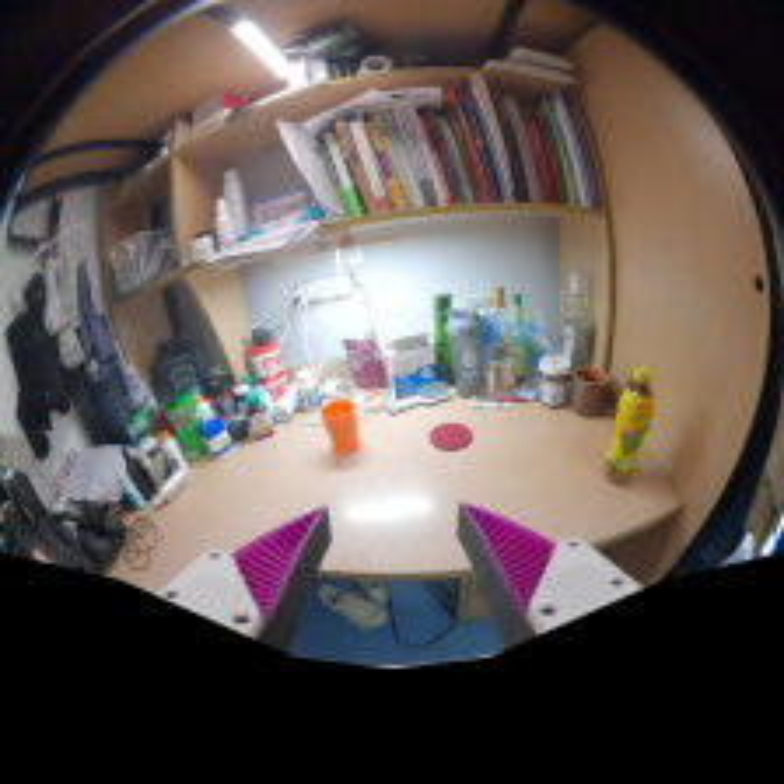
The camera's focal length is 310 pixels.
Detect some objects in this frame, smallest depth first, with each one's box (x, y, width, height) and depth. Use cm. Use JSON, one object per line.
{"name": "yellow bottle", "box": [606, 368, 48, 115], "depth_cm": 35.2}
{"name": "book", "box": [332, 119, 46, 95], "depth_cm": 49.1}
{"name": "book", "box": [346, 116, 46, 98], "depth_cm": 50.4}
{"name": "book", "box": [364, 116, 42, 94], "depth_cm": 52.6}
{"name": "book", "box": [322, 130, 42, 87], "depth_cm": 52.7}
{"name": "brown mug", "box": [570, 368, 50, 48], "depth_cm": 58.0}
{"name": "orange cup", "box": [322, 399, 38, 56], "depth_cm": 59.8}
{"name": "white-labeled jar", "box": [539, 354, 31, 52], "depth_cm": 63.2}
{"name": "red round coaster", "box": [430, 424, 42, 28], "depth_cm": 63.6}
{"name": "clear glass bottle", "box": [564, 273, 31, 95], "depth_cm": 63.8}
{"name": "gray shaker bottle", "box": [444, 308, 39, 91], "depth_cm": 68.5}
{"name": "green glass bottle", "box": [434, 294, 21, 91], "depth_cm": 84.5}
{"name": "white shoe", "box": [318, 584, 70, 46], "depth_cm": 98.8}

